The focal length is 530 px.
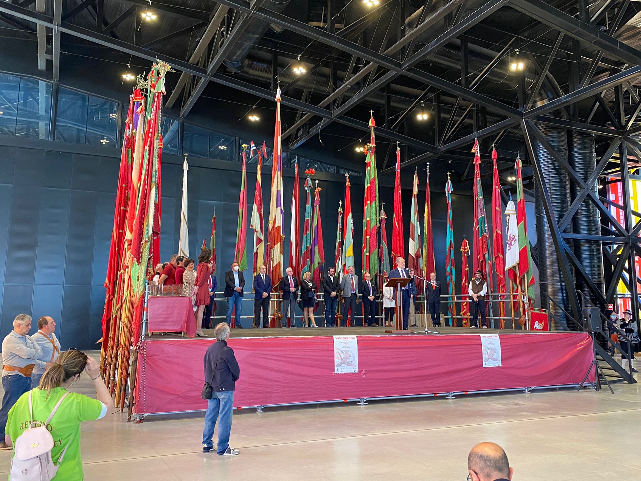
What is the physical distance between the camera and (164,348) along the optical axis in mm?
7455

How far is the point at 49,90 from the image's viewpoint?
1698cm

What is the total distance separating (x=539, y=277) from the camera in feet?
57.7

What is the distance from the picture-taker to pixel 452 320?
61.4 ft

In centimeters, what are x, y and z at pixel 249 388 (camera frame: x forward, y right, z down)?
(804, -105, 220)

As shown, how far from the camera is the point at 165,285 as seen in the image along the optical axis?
895 cm

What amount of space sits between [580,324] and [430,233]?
603 cm

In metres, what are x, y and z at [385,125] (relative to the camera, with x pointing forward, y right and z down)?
(16.98, 2.09, -3.70)

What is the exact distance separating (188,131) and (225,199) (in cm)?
270

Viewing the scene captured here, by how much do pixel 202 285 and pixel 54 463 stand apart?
6.57 m

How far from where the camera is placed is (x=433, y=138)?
20.8 m

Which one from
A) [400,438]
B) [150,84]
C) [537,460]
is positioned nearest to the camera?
[537,460]

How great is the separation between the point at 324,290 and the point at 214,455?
9.31 meters

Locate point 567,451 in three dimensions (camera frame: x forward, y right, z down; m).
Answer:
(5.49, 2.53, 2.16)

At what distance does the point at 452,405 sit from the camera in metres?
8.63

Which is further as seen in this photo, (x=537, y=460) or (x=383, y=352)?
(x=383, y=352)

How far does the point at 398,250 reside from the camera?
14.7 meters

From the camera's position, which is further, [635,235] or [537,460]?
[635,235]

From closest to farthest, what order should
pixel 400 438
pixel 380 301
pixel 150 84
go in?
1. pixel 400 438
2. pixel 150 84
3. pixel 380 301

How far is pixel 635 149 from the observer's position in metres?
17.1

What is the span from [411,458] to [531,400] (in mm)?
4794

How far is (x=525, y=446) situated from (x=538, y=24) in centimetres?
1112
